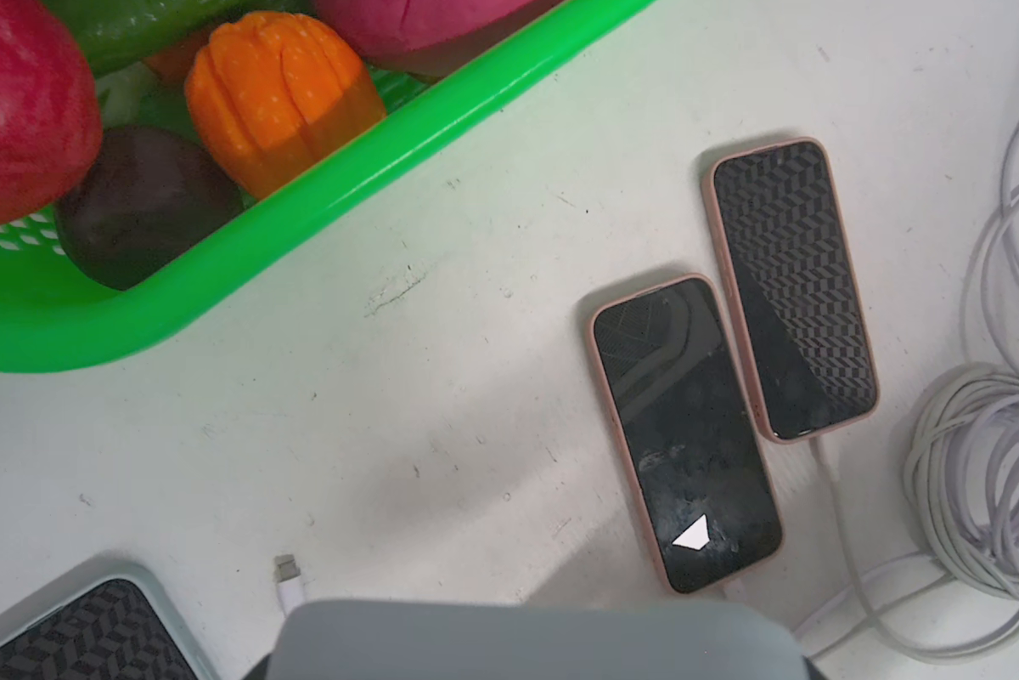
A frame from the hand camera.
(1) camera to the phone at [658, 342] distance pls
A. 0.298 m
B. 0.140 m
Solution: A.
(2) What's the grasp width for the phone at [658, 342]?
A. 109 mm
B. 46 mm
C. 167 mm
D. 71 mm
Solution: D.
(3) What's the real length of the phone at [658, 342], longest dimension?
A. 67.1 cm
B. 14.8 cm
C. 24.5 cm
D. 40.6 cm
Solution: B.
